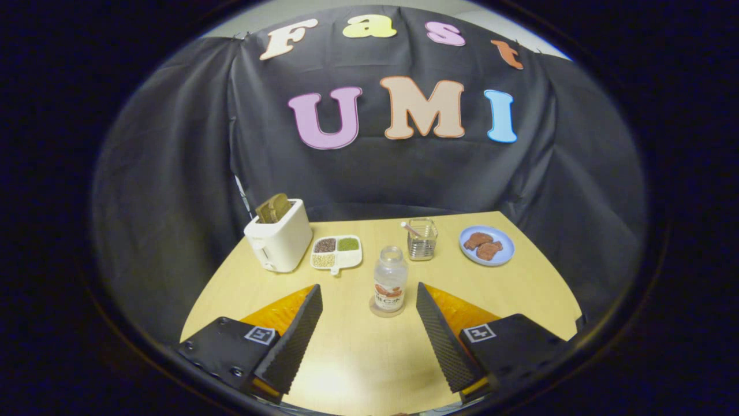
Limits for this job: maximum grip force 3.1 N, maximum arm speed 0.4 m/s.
Camera-to-pixel x=501, y=141 range? Answer in a sentence. -> Pixel x=501, y=141 appears at a camera distance of 67.5 centimeters.
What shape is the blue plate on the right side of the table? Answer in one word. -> Round
what depth is the spot at x=386, y=311 at
Answer in a sentence. -> The z-distance from the camera to the spot at x=386, y=311 is 36.2 centimeters.
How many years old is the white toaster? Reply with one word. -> Unknown
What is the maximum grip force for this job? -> The maximum grip force is 3.1 N.
Is the camera more than 30 centimeters away from the blue plate at x=486, y=244? Reply YES or NO. -> YES
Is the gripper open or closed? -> The gripper is open.
